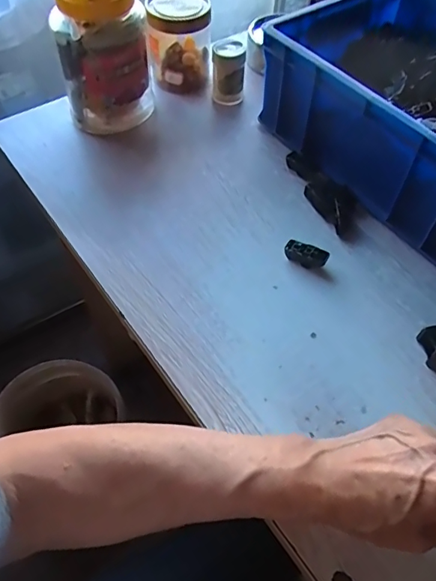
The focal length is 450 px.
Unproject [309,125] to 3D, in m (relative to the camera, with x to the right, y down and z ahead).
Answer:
(0.110, -0.198, 0.545)

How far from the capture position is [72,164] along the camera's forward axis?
0.580 m

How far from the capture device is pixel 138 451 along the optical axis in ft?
1.046

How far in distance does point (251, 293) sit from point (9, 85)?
3.037ft

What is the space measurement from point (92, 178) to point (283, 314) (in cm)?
29.8

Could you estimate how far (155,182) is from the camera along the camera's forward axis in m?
0.558

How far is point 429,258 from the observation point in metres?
0.494

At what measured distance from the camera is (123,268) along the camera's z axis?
485 mm

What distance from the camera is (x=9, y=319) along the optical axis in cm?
122.2

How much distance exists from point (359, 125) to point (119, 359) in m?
1.015

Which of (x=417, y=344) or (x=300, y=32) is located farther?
(x=300, y=32)

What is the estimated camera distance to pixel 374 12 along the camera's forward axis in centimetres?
60.5

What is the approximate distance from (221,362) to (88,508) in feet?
0.561

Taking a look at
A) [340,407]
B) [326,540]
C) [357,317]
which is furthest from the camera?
[357,317]

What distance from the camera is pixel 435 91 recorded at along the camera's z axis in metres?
0.549

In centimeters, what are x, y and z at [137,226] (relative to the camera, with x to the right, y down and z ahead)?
(-9.3, -7.4, 52.5)

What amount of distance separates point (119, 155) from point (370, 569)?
1.697ft

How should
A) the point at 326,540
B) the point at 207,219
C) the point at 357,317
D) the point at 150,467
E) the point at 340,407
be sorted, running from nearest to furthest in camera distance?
the point at 150,467 < the point at 326,540 < the point at 340,407 < the point at 357,317 < the point at 207,219

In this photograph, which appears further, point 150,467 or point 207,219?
point 207,219

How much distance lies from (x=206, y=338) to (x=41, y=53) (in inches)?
35.94

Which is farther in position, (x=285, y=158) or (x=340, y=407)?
(x=285, y=158)

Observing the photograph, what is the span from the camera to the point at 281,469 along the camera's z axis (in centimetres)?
32.0

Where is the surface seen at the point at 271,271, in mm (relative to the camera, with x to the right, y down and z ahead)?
(57, -20, 489)
